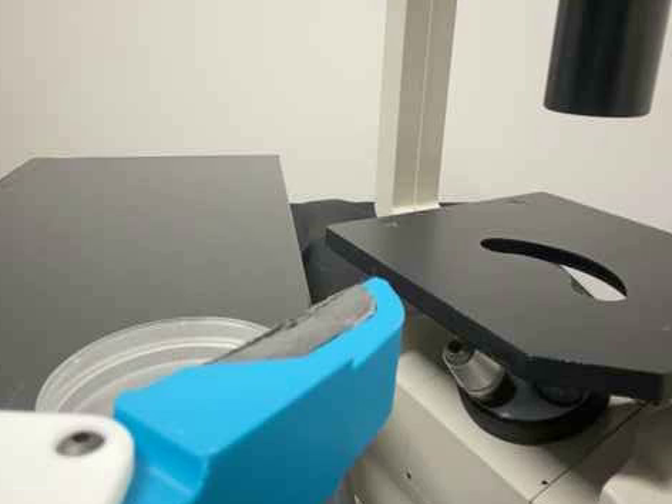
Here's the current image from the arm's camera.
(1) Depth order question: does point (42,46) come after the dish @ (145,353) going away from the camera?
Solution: yes
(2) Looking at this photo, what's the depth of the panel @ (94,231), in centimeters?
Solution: 42.9 centimeters
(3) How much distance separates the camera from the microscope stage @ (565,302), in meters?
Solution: 0.285 meters
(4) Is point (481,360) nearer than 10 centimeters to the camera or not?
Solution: no
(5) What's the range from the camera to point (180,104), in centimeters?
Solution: 99.4 centimeters
